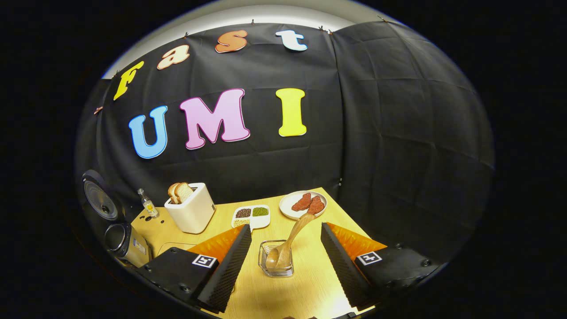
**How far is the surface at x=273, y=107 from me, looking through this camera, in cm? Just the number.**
71.6

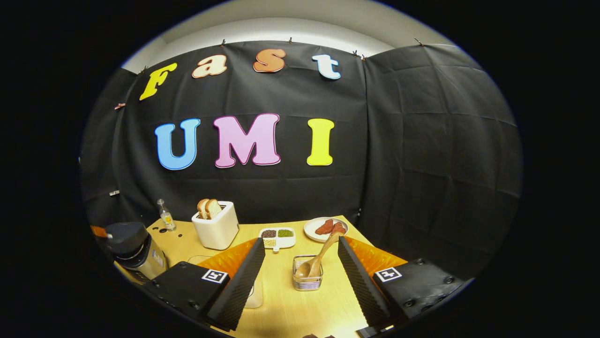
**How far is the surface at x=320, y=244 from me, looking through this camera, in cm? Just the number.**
53.2

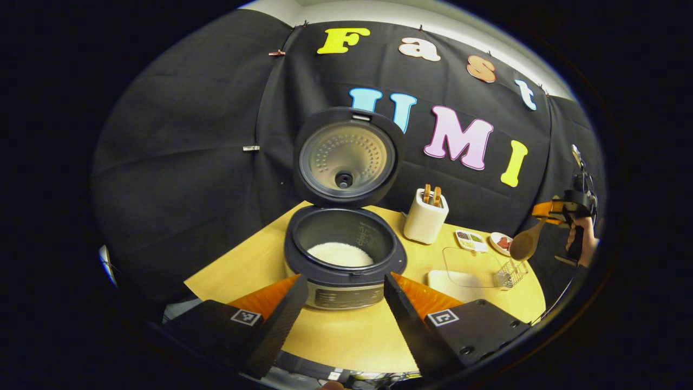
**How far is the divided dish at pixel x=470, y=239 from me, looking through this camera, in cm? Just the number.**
60.4

